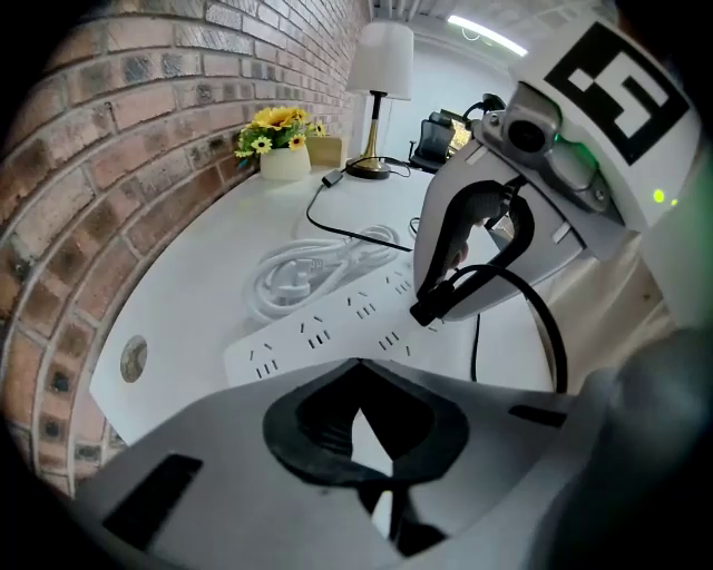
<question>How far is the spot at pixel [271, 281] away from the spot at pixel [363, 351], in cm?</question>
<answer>9.3 cm</answer>
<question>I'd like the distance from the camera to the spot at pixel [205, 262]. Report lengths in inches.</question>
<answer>7.2 in</answer>
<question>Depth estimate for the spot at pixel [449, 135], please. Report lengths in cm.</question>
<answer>172.3 cm</answer>
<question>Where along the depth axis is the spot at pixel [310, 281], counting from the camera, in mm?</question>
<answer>153 mm</answer>
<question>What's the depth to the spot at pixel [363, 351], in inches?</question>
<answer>4.5 in</answer>
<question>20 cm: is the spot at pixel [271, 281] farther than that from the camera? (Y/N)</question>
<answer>N</answer>
